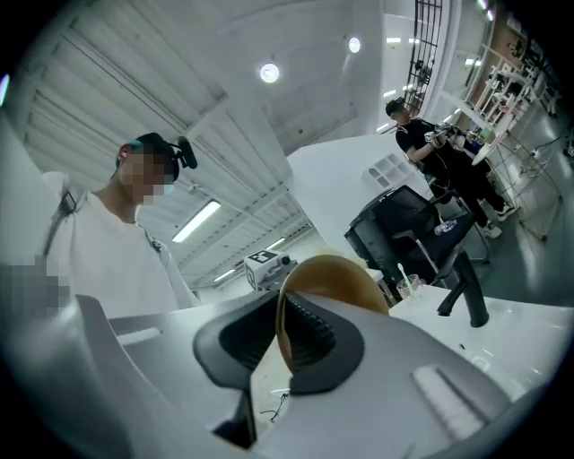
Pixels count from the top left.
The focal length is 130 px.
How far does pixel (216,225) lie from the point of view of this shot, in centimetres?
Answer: 297.7 centimetres.
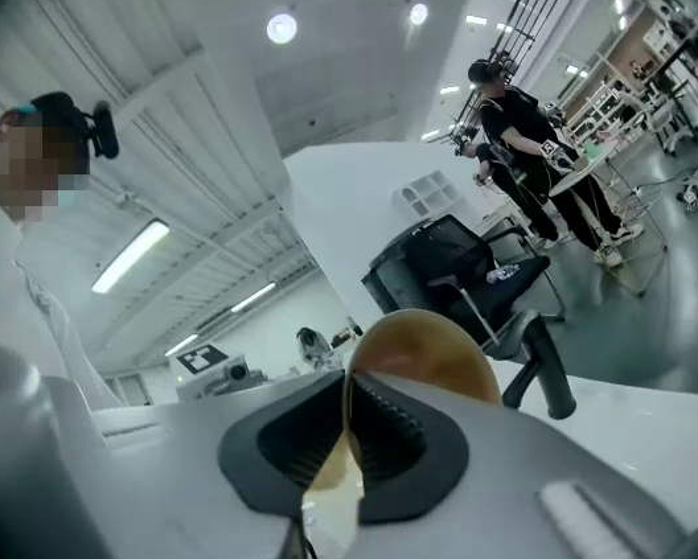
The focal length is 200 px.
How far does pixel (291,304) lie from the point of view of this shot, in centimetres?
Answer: 527.5 centimetres.
